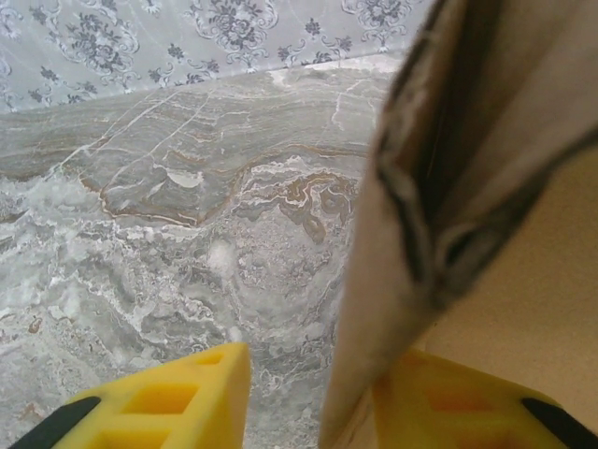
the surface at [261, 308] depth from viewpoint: 19.2 cm.
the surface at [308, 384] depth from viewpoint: 16.9 cm.
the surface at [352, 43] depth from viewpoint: 30.6 cm.
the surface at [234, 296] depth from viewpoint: 19.8 cm.
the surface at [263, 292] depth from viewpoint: 19.6 cm.
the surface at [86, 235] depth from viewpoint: 23.5 cm.
